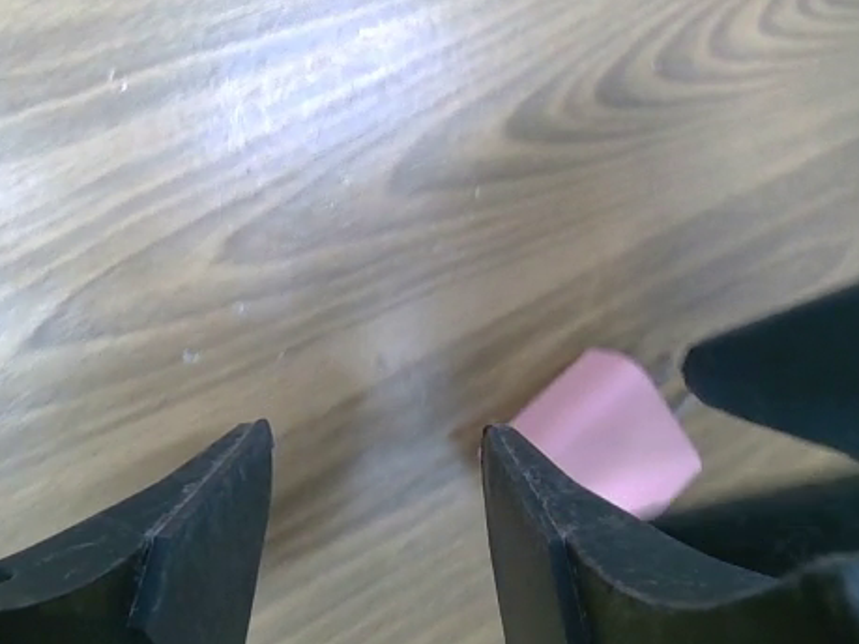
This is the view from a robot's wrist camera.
Is the pink block inside 20 cm of the manipulator's finger tips? Yes.
